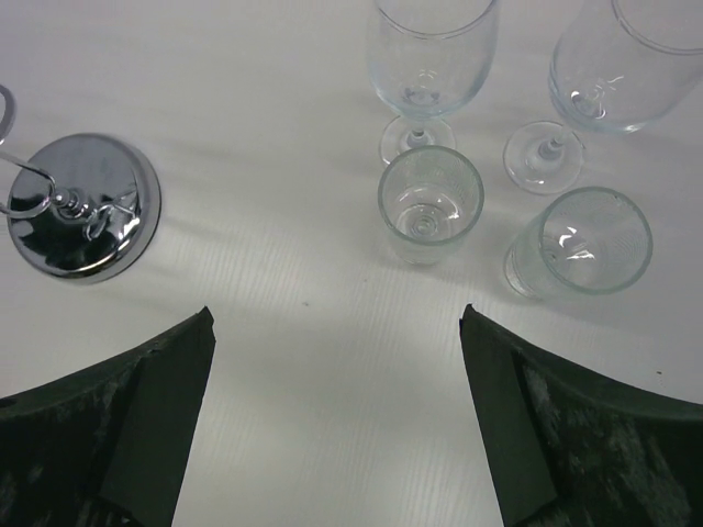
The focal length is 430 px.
Prompt: Check: point [489, 504] nearer than 600 mm to camera?
A: No
B: Yes
Response: B

Prompt: Which is further off, point [491, 179] or point [535, 271]?
A: point [491, 179]
B: point [535, 271]
Response: A

Prompt: Report the depth value at point [54, 91].
A: 319 mm
B: 226 mm
C: 449 mm
D: 634 mm
Response: C

